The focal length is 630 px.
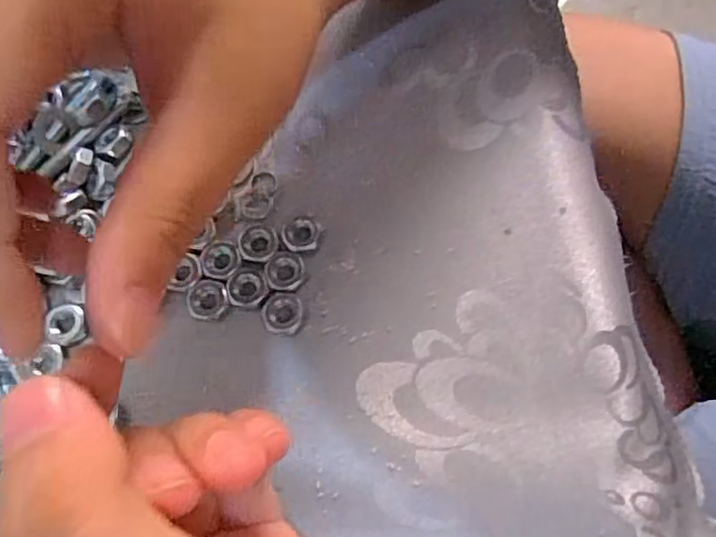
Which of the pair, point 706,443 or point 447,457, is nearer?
point 447,457

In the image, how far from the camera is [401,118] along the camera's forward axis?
0.231 meters

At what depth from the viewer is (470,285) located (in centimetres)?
21.0

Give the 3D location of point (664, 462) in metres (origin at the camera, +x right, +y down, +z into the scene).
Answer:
(0.096, 0.061, 0.196)

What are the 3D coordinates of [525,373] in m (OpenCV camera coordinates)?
(0.054, 0.034, 0.201)

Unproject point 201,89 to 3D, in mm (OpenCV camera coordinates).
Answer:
(-31, -36, 125)

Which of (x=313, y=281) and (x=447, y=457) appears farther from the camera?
(x=313, y=281)

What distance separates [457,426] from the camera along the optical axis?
0.640 ft

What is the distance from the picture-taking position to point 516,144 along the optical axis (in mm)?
225

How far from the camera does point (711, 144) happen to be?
0.384 metres

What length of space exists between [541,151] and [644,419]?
0.096 metres

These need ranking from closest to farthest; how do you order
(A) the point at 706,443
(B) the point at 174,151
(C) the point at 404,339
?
(B) the point at 174,151 → (C) the point at 404,339 → (A) the point at 706,443

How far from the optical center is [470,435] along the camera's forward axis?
0.636 feet

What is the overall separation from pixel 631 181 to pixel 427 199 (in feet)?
0.777

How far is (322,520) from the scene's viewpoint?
0.612 ft

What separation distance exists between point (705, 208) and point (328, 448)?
1.038 ft

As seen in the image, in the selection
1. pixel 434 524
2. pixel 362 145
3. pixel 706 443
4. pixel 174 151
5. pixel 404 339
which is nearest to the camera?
pixel 174 151

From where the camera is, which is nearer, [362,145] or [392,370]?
[392,370]

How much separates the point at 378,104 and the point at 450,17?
49mm

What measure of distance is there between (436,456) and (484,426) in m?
0.018

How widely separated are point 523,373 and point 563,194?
0.065m

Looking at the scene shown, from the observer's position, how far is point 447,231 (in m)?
0.215

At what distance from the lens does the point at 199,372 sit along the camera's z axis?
0.657 feet
